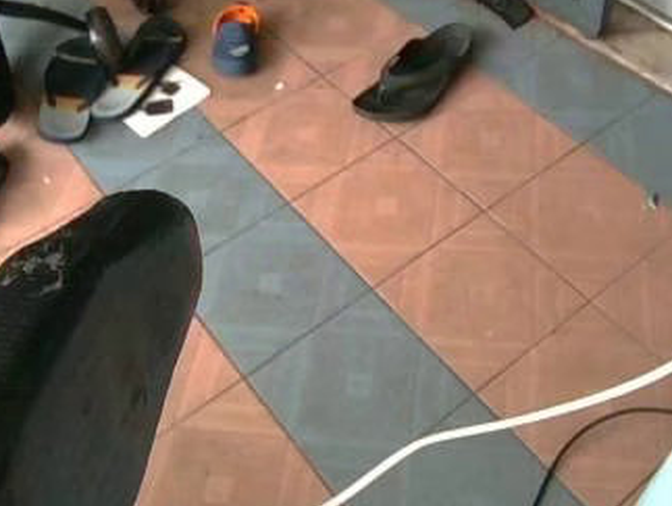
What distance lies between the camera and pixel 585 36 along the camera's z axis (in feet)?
4.025

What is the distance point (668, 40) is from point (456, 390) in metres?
0.643

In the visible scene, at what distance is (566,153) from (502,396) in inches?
14.42

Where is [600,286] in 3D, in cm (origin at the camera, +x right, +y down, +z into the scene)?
(31.9, 4.0, 99.5)

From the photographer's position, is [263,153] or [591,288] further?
[263,153]

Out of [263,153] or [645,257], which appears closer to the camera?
[645,257]

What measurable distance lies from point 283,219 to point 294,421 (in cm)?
28.2

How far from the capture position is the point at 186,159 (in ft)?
3.936

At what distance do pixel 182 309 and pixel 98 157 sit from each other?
1.179 m

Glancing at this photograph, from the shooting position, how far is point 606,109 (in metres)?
1.150

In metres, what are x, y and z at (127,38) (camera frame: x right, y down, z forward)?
(-0.332, -0.345, 1.356)

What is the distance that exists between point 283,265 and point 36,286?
3.285 feet

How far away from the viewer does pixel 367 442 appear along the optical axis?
0.929m

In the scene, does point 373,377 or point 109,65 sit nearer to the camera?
point 373,377

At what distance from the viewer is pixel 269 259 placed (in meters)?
1.083

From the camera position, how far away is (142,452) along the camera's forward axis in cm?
9.0

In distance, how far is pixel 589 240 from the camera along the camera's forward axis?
1032 mm

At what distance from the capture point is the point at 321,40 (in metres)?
1.305

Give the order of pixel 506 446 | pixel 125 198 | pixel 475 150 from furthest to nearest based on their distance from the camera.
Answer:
1. pixel 475 150
2. pixel 506 446
3. pixel 125 198

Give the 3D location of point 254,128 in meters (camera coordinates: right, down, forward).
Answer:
(-0.115, -0.181, 1.217)

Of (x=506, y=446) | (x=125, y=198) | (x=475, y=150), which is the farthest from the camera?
(x=475, y=150)

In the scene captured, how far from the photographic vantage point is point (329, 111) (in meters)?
1.217

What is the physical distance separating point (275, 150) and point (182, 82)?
217mm
